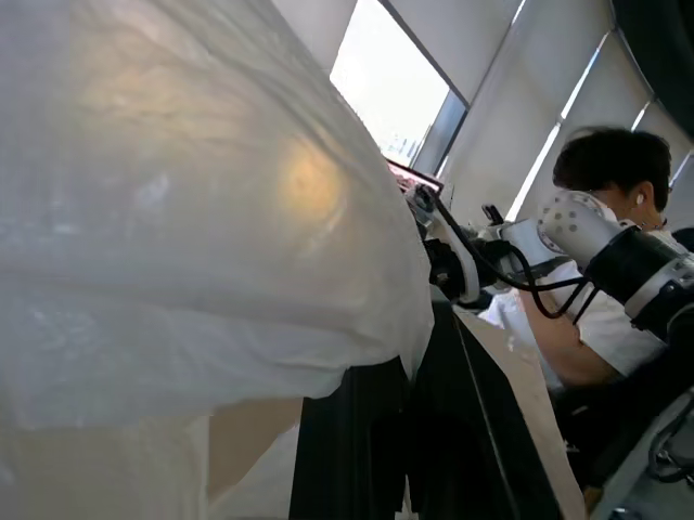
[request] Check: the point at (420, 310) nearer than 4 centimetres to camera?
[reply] No.
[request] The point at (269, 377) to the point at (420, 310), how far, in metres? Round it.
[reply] About 0.03 metres.
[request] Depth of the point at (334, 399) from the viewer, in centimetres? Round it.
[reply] About 6 centimetres.
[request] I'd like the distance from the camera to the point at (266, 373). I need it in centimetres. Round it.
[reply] About 7 centimetres.
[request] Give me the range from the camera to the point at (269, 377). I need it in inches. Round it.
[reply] About 3 inches.
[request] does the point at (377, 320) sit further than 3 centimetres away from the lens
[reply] Yes.
